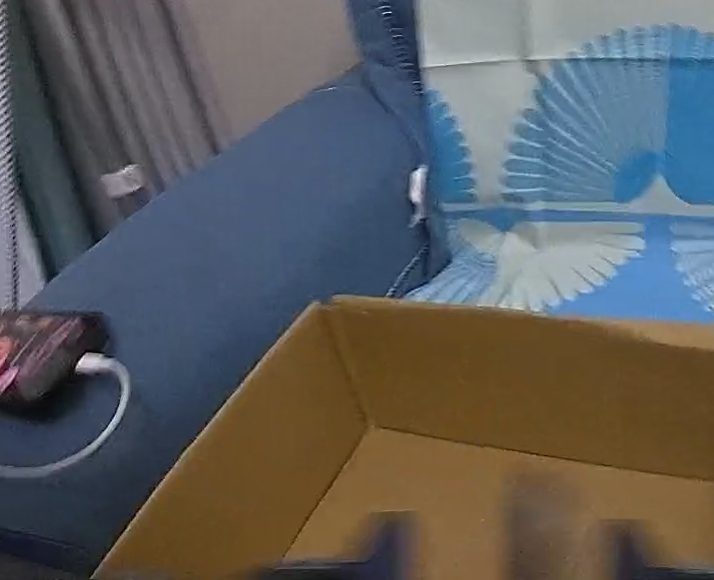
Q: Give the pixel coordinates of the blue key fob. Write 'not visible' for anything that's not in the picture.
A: not visible
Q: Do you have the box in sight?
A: Yep.
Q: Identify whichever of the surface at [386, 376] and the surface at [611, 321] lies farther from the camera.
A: The surface at [386, 376], it's more distant.
